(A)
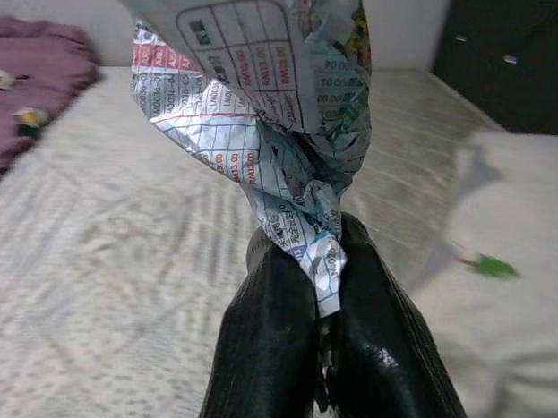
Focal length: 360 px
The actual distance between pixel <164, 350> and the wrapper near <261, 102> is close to 18.5 in.
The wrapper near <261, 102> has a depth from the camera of 2.4 in.
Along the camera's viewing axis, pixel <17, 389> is 16.6 in out.
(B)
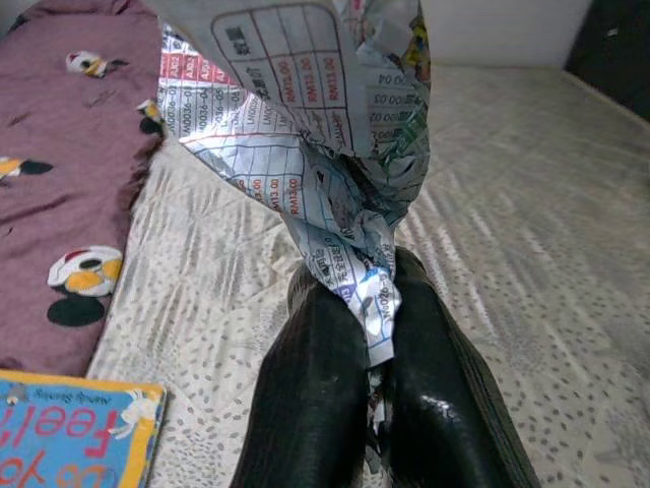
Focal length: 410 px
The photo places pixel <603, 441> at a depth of 16.8 in.
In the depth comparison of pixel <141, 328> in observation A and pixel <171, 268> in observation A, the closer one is pixel <141, 328> in observation A.
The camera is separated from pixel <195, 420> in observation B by 16.5 in.
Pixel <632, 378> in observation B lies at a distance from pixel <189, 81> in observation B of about 23.6 in.
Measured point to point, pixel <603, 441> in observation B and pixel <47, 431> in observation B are 21.2 in apart.
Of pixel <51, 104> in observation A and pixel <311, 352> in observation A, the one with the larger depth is pixel <51, 104> in observation A.
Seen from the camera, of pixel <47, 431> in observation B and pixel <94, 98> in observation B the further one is pixel <94, 98> in observation B.
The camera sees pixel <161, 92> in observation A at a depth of 2.8 in.
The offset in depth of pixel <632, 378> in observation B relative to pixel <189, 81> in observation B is 16.5 in.
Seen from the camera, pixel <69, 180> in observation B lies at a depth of 26.6 in.
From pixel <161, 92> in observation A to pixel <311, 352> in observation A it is 2.2 in.
